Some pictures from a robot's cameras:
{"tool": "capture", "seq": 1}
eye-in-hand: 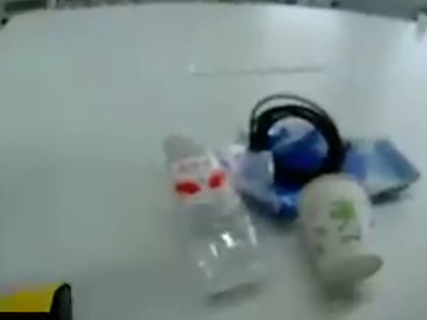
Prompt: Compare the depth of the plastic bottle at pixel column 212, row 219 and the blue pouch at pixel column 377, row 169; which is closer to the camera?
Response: plastic bottle

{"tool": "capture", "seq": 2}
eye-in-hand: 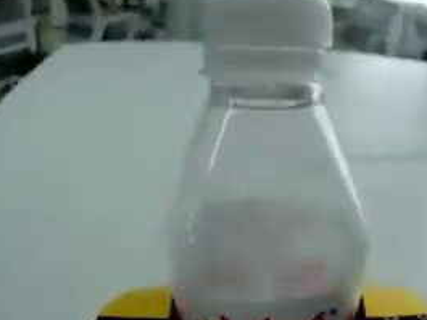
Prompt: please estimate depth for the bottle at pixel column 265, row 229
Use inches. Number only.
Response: 3

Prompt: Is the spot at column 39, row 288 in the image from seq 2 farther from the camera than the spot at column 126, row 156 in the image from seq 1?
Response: no

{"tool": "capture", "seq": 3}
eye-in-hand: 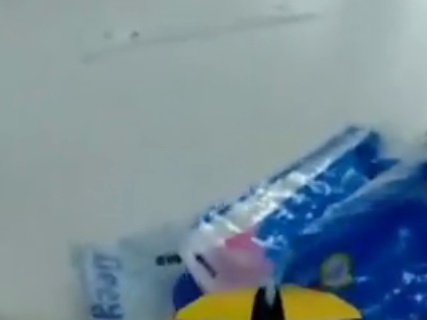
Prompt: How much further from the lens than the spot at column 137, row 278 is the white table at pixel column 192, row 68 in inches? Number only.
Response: 6

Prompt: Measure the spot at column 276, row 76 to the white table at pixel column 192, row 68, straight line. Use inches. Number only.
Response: 3

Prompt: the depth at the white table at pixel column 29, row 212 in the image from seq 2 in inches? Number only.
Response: 12

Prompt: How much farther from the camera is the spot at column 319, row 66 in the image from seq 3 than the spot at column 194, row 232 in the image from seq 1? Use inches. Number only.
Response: 2

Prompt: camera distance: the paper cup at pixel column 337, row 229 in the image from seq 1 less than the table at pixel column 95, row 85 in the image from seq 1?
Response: yes

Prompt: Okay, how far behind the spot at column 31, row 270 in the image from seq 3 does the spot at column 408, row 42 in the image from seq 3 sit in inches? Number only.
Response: 7

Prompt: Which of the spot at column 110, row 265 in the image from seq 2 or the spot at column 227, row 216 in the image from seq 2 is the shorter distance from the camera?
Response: spot at column 227, row 216 in the image from seq 2

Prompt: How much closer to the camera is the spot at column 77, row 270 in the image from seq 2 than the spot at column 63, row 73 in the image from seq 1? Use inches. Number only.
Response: 13

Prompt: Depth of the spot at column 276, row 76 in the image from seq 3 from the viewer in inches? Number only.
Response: 12

